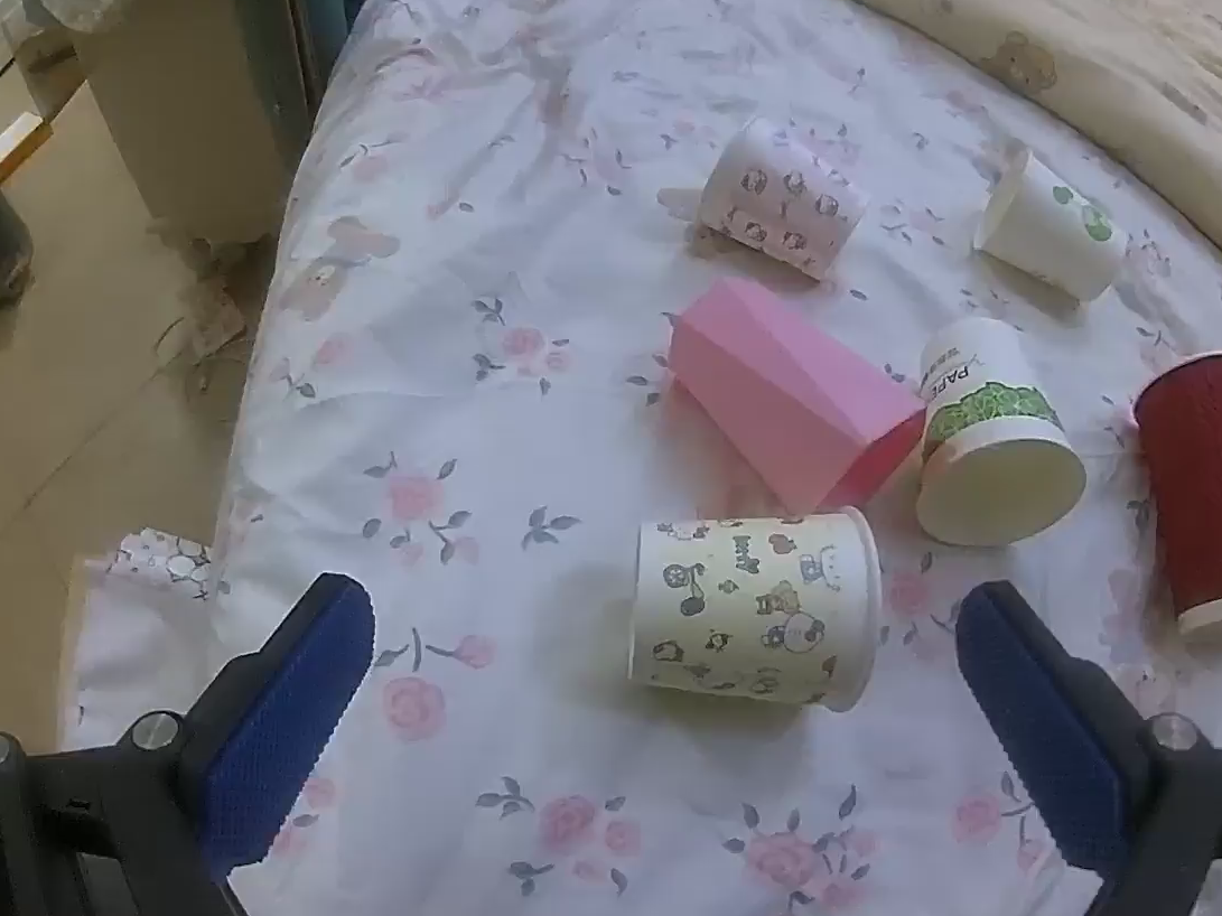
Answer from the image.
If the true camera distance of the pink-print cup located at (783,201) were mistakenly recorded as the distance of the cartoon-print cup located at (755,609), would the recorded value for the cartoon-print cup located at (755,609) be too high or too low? too high
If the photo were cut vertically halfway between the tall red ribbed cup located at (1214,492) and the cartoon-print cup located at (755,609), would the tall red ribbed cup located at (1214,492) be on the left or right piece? right
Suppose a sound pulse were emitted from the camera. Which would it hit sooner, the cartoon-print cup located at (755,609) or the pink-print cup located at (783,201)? the cartoon-print cup
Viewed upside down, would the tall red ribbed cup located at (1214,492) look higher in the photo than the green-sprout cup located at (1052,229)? yes
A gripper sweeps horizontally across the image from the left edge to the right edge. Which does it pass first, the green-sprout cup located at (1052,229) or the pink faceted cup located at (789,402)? the pink faceted cup
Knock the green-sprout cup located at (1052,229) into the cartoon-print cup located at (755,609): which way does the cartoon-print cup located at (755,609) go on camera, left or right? left
